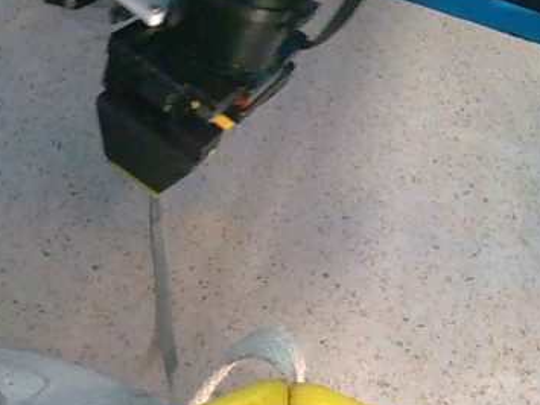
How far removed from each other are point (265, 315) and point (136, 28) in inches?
7.20

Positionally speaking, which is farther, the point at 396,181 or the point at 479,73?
the point at 479,73

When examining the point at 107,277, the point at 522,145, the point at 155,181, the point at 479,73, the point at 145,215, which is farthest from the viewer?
the point at 479,73

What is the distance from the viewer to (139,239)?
38.1cm

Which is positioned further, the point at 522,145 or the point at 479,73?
the point at 479,73

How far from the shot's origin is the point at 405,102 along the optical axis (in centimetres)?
50.0

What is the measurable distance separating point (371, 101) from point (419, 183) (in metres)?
0.090

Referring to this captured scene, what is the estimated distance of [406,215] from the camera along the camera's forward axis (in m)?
0.426

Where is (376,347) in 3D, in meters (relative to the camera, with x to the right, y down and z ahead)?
(0.065, 0.088, 0.359)

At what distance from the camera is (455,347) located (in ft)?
1.205

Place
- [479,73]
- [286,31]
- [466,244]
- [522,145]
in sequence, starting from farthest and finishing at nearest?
[479,73], [522,145], [466,244], [286,31]

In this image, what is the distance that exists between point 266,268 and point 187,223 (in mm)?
61

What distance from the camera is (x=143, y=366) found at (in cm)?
33.2

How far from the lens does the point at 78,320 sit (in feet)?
1.122

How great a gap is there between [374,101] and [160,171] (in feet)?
0.824

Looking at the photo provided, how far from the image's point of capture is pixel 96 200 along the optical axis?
0.393 m

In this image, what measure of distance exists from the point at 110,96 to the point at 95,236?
11.7 centimetres

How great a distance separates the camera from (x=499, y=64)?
55.5 centimetres

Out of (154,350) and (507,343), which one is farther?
(507,343)

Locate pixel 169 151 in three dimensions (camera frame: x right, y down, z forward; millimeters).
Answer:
(-49, -25, 289)

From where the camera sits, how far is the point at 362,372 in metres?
0.349

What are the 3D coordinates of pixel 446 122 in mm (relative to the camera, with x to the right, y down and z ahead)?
(148, -67, 494)

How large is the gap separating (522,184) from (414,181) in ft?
0.300
